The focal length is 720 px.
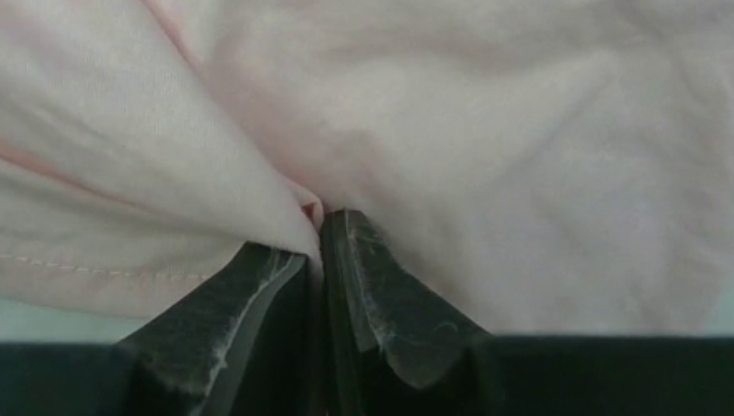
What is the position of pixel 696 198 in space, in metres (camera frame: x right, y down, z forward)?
(0.074, -0.003, 0.167)

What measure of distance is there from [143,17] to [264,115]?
1.20 inches

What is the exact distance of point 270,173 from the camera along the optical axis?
0.144 metres

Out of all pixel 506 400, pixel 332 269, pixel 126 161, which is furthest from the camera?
pixel 126 161

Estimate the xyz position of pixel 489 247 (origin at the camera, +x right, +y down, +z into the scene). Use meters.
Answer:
(0.025, 0.008, 0.153)

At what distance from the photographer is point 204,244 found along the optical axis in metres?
0.147

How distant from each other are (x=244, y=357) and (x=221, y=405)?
20 millimetres

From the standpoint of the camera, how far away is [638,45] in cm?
15.5

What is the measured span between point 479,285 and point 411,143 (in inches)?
1.34

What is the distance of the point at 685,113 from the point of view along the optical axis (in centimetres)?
16.1

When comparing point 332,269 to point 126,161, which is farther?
point 126,161

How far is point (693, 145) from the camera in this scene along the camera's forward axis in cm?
16.3

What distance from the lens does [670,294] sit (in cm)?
17.3

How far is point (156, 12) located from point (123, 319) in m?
0.066

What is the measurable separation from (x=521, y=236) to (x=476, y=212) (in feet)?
0.039

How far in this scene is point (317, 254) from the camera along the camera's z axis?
5.06 inches

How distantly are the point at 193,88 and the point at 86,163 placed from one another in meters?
0.027

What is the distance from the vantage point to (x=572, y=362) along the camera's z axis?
35 mm

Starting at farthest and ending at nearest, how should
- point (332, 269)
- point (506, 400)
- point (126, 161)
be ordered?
1. point (126, 161)
2. point (332, 269)
3. point (506, 400)

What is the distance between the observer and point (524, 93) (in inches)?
5.86

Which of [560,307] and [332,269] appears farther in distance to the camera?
[560,307]

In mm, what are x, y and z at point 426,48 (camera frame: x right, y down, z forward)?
(12, -32, 142)
